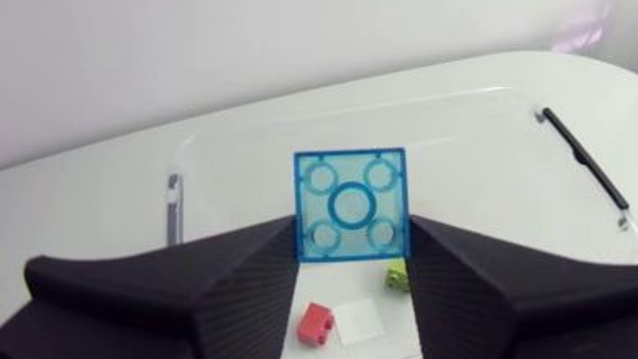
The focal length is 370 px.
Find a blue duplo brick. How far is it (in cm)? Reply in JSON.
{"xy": [353, 200], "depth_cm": 10.1}
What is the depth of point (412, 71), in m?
0.622
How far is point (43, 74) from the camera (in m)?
0.373
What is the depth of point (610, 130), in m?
0.529
